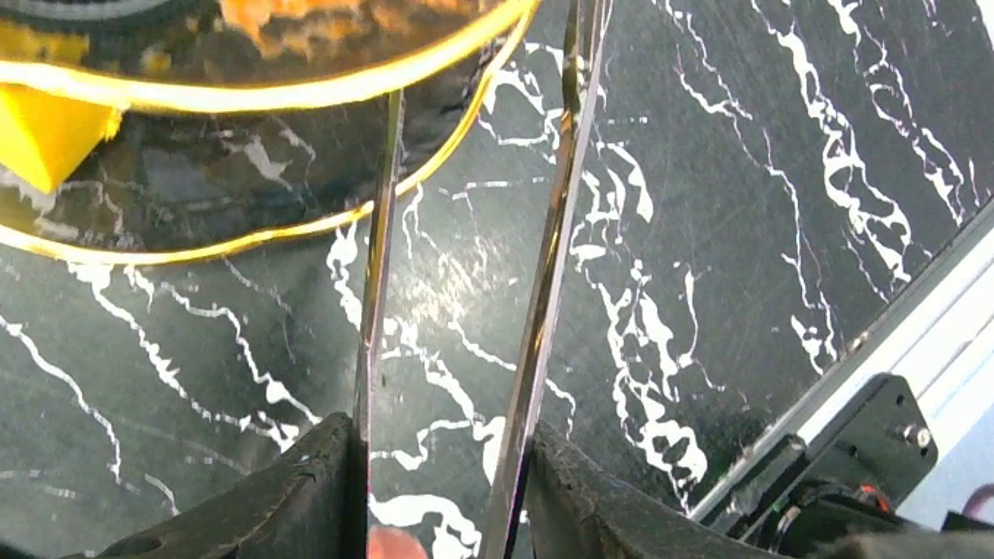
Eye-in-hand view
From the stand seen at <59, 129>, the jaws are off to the right as seen in the photo.
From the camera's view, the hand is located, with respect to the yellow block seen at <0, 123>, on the right.
